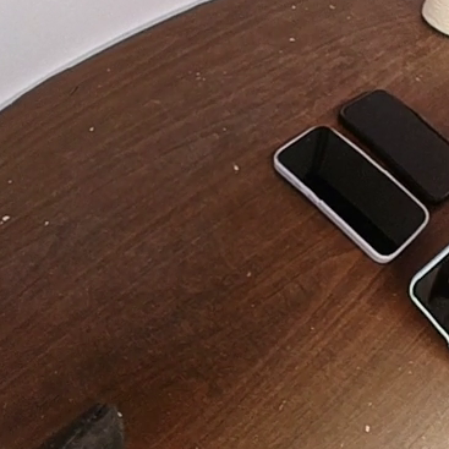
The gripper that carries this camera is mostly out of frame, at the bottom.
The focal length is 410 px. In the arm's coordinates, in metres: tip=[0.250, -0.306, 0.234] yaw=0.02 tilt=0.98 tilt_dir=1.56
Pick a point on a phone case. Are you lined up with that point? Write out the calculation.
Phone case: pixel (384, 258)
Where the gripper would land if lowered vertically: (273, 444)
Gap right in the picture ≈ 0.093 m
Gap up in the picture ≈ 0.154 m
Picture right, in the arm's axes = (cos(yaw), sin(yaw)) = (cos(0.02), sin(0.02)) = (1.000, 0.020)
Picture up, in the arm's axes = (-sin(yaw), cos(yaw)) = (-0.020, 1.000)
Move = gap right · picture right + gap up · picture up = 0.093 · (1.000, 0.020) + 0.154 · (-0.020, 1.000) = (0.090, 0.156) m
Goal = tip + move = (0.250, -0.306) + (0.090, 0.156) = (0.340, -0.150) m
Distance to move = √(0.090² + 0.156²) = 0.180 m
Lined up (within 0.02 m)? 0.180 ≥ 0.02, so no
